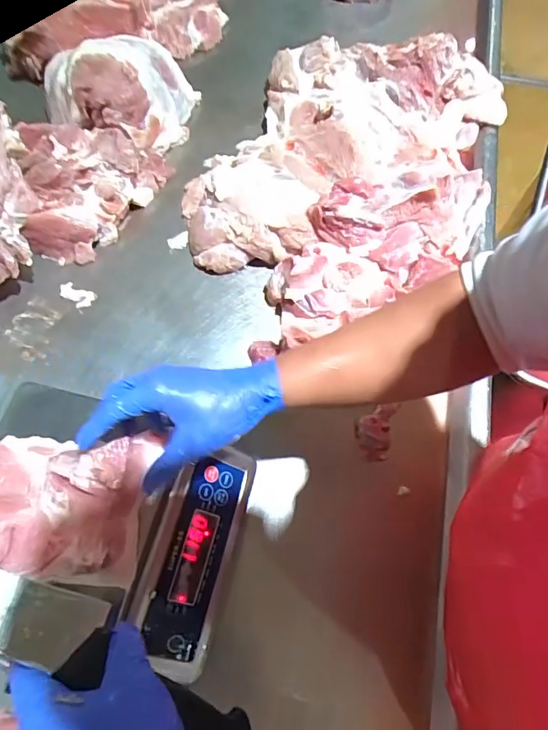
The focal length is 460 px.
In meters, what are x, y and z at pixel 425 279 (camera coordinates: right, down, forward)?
(0.206, -0.117, 0.625)

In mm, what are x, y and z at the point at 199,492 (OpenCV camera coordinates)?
(-76, 131, 470)

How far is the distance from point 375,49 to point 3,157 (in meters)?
0.614

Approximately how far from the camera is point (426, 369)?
1.246 feet

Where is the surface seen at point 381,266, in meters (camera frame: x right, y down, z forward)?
(0.149, -0.137, 0.634)

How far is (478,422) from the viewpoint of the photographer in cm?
51.0

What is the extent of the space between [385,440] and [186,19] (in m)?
0.869

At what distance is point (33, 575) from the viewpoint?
0.346 metres

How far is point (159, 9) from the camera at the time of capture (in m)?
0.851

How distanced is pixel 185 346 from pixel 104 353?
115mm

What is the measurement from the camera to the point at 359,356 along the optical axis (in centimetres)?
38.4

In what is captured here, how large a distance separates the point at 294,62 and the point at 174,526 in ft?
2.520

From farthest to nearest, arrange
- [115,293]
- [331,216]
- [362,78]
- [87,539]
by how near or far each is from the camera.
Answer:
1. [362,78]
2. [115,293]
3. [331,216]
4. [87,539]

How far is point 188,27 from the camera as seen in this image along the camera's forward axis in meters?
0.878

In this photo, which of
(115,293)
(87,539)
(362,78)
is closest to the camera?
(87,539)

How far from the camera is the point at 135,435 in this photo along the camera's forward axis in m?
0.437

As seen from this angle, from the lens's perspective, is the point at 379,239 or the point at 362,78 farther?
the point at 362,78

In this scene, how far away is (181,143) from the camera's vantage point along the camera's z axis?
79.0 centimetres

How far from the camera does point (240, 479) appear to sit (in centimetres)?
50.1

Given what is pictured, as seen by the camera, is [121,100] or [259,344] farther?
[121,100]

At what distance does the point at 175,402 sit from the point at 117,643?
6.73 inches

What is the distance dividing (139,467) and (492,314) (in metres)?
0.319

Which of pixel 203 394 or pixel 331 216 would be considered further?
pixel 331 216
